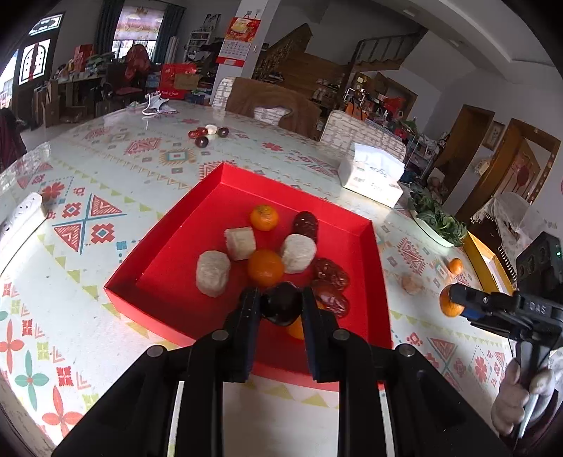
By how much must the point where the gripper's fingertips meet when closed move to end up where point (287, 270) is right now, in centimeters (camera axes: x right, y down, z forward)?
(0.7, 0.0, 8.9)

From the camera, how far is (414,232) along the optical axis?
1.376 feet

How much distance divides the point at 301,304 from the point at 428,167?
14.025ft

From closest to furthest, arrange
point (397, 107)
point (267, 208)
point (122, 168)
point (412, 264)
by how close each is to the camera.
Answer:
1. point (267, 208)
2. point (122, 168)
3. point (412, 264)
4. point (397, 107)

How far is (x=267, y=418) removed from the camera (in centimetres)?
11.7

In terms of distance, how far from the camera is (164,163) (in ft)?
1.015

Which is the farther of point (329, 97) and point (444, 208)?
point (329, 97)

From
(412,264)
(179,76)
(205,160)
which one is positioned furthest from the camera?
(179,76)

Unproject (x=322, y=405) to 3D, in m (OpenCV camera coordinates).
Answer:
(0.034, 0.137, 0.134)

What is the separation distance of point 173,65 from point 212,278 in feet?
9.314

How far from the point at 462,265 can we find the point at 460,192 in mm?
2994

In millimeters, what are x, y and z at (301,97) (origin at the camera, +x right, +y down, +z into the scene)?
(87, -584, 770)

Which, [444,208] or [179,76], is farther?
[444,208]

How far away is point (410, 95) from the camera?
3.284 m

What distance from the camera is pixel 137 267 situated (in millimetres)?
154

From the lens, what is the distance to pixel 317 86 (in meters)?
3.070

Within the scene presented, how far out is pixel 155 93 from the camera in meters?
0.543

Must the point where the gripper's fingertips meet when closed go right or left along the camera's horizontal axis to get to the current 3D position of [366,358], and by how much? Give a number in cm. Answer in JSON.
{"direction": "right", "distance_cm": 3.0}

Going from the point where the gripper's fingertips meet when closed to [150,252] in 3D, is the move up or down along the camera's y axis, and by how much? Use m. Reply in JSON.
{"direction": "up", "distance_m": 0.021}

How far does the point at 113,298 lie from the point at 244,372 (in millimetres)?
118

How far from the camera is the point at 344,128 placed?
822mm

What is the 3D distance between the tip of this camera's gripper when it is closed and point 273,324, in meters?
0.061

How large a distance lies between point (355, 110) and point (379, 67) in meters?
2.539

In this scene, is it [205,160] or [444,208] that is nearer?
[205,160]

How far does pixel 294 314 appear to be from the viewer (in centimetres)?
11.2

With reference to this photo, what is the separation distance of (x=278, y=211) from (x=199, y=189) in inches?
4.41

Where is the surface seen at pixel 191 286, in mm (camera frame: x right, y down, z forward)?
(-79, 44, 177)
